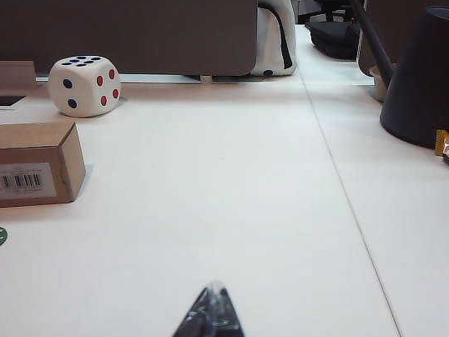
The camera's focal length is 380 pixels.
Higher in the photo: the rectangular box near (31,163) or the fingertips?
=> the rectangular box near (31,163)
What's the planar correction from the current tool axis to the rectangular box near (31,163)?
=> left: 21.2 cm / down: 13.3 cm
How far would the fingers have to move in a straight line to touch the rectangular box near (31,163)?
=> around 34.9 cm
